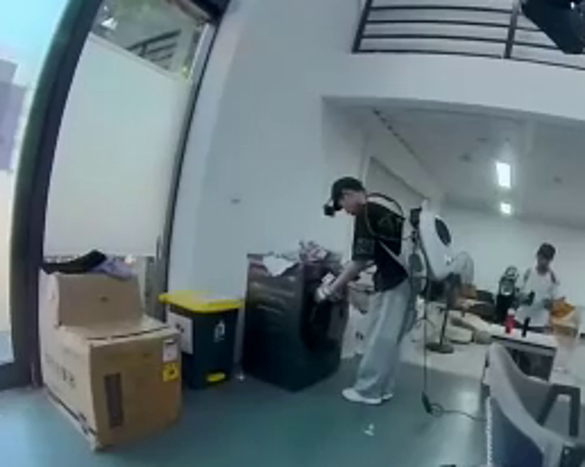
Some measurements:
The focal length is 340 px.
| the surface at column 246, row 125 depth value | 8.8 ft |
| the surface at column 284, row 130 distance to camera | 9.8 ft |
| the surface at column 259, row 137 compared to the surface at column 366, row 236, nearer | the surface at column 366, row 236 |
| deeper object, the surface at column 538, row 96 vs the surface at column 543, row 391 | the surface at column 538, row 96 |
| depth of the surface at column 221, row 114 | 8.1 ft |
